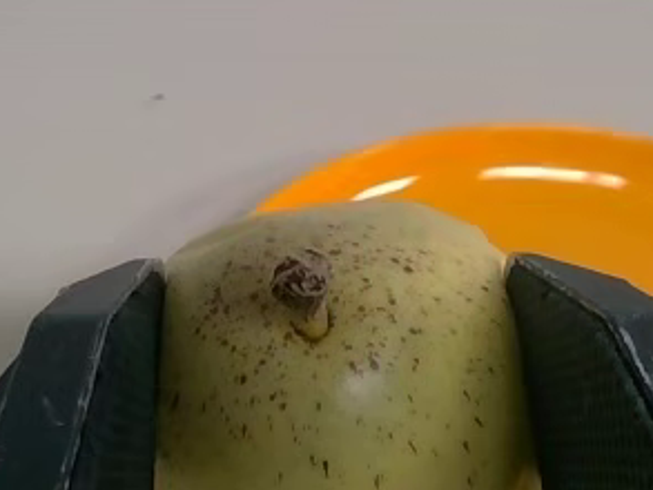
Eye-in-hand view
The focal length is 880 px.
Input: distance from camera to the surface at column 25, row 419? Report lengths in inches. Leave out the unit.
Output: 2.7
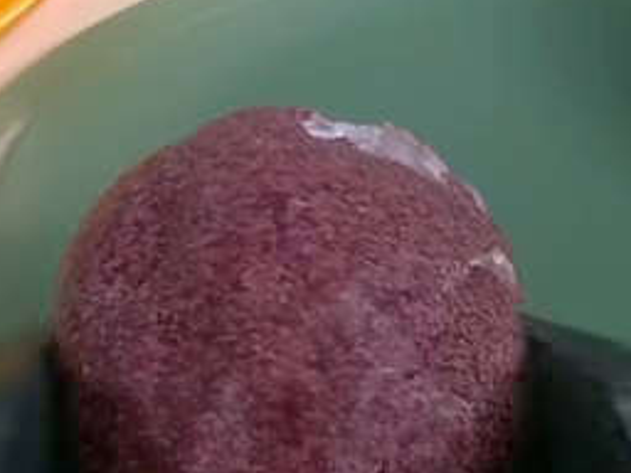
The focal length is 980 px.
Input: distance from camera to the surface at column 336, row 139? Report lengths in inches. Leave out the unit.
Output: 3.9
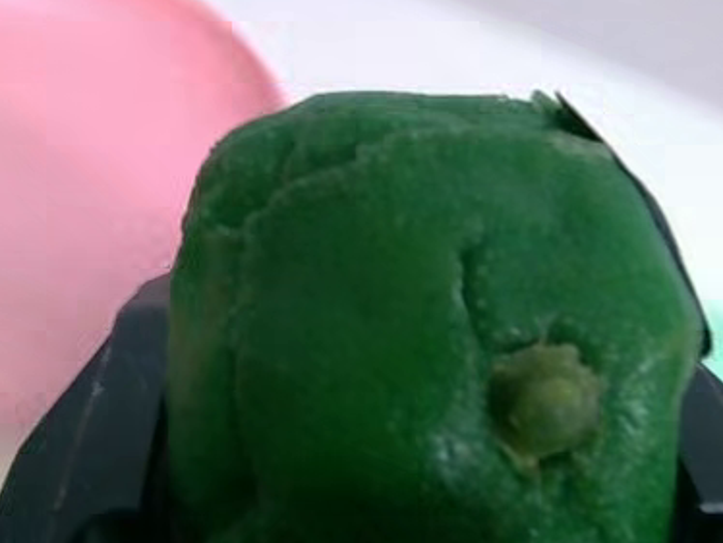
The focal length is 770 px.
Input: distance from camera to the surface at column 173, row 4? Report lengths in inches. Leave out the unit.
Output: 9.6
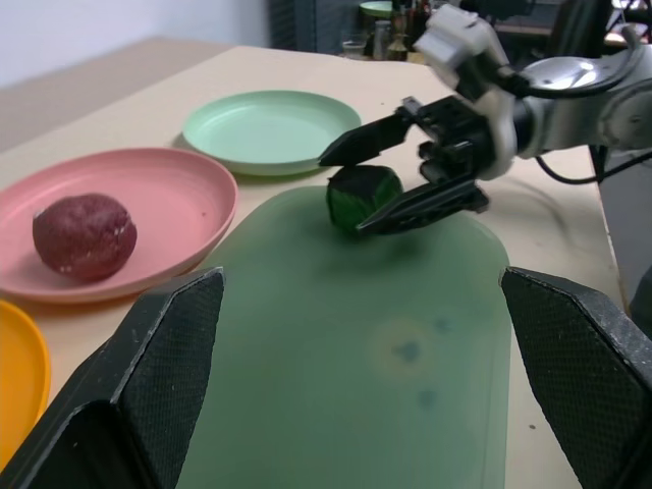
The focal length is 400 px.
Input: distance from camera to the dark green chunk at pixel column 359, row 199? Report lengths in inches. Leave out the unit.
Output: 11.1
